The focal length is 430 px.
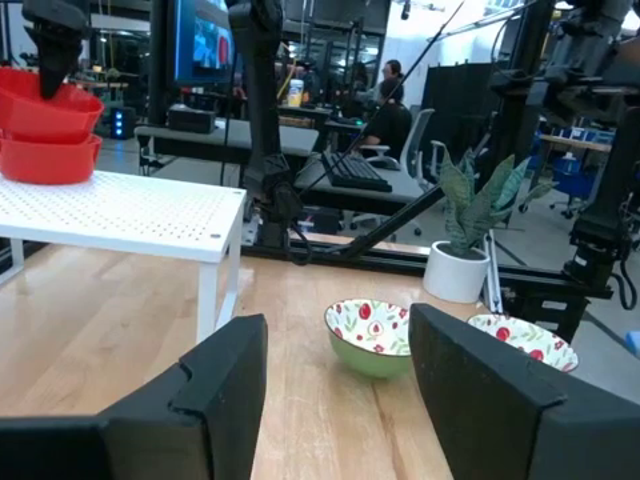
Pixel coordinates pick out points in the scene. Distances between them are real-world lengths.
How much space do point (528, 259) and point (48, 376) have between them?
3354 mm

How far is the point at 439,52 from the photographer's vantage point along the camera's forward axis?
168.93 inches

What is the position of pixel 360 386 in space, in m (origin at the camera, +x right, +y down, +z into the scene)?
(0.042, 0.156, 0.462)

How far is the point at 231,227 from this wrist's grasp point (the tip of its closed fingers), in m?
0.32

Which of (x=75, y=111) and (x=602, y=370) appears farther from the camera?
(x=602, y=370)

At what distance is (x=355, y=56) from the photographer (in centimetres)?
413.1

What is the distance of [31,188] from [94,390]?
0.22 metres

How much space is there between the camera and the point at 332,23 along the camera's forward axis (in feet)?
13.72

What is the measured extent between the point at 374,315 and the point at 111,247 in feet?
1.04

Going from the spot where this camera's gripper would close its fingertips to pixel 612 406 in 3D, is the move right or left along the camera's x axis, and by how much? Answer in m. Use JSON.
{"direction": "right", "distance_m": 0.036}

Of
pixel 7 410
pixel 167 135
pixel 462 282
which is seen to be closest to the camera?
pixel 7 410

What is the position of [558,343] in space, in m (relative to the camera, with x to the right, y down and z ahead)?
(0.281, 0.123, 0.524)

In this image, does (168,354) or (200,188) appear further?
(200,188)

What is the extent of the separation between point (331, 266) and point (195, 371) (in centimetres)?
70.5

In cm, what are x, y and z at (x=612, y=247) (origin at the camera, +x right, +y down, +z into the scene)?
(52.4, 1.4, 80.3)

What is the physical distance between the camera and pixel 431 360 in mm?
93

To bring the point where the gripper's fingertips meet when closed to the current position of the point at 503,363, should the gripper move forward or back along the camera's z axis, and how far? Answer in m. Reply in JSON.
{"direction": "back", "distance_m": 0.036}

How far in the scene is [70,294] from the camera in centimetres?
53.9

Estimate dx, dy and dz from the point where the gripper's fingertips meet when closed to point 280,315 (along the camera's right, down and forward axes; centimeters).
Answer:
(-5.7, 8.1, 46.8)

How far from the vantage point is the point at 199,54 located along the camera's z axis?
3.689 feet

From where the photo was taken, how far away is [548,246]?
145.00 inches

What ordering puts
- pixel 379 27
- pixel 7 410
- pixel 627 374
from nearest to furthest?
pixel 7 410, pixel 627 374, pixel 379 27

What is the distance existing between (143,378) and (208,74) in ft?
3.33

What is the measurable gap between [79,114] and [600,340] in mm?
2922

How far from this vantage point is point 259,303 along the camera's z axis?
60.0cm

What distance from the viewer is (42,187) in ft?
1.46

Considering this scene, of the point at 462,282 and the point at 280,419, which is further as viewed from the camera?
the point at 462,282
